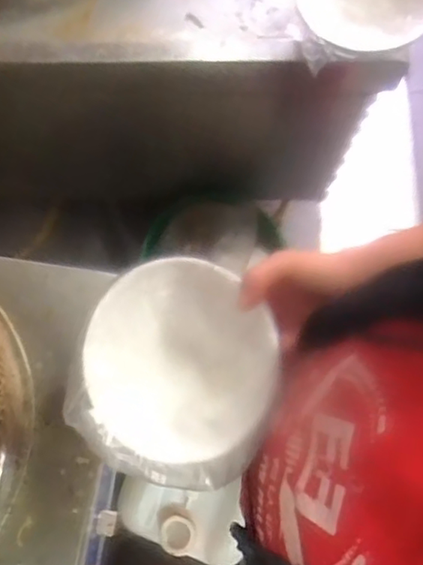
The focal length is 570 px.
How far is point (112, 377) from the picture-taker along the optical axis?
20.15 inches

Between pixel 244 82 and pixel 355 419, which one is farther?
pixel 244 82

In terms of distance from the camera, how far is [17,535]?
0.701 metres

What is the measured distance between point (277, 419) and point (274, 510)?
0.080 meters

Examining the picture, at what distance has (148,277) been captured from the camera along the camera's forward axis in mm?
505

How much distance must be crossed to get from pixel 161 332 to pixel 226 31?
472mm

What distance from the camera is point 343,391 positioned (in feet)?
1.124

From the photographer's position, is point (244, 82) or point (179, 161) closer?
point (244, 82)

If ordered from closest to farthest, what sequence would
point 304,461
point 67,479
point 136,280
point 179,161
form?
point 304,461 < point 136,280 < point 67,479 < point 179,161

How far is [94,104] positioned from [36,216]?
577 millimetres

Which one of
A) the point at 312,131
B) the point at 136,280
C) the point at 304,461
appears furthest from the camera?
the point at 312,131

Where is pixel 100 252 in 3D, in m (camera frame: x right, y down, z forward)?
(-0.306, -0.085, 1.574)

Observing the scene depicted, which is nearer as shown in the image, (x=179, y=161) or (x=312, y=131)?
(x=312, y=131)

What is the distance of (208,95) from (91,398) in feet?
1.624

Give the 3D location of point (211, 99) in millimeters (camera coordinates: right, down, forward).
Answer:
(0, -271, 828)

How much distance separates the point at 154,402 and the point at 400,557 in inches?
11.15

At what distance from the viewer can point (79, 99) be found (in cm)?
83.2

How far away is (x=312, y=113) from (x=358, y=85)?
94mm

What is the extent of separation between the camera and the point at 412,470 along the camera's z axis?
0.277 meters

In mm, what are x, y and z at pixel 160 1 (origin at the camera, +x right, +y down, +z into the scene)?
(-74, -411, 805)

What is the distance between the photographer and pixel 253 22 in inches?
30.67

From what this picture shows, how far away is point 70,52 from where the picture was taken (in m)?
0.722

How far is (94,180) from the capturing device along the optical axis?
1152 millimetres
